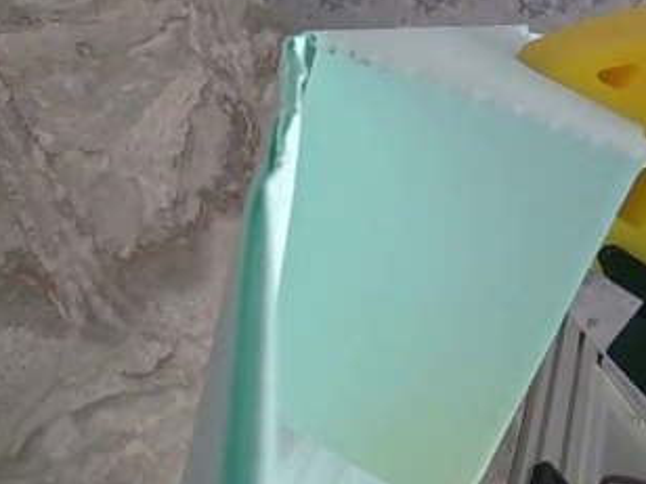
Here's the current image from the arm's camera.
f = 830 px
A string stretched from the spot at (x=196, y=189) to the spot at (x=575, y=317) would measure 0.478 meters.
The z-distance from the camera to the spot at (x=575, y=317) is 0.860 meters.
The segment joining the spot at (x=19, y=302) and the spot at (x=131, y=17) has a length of 0.257 meters.
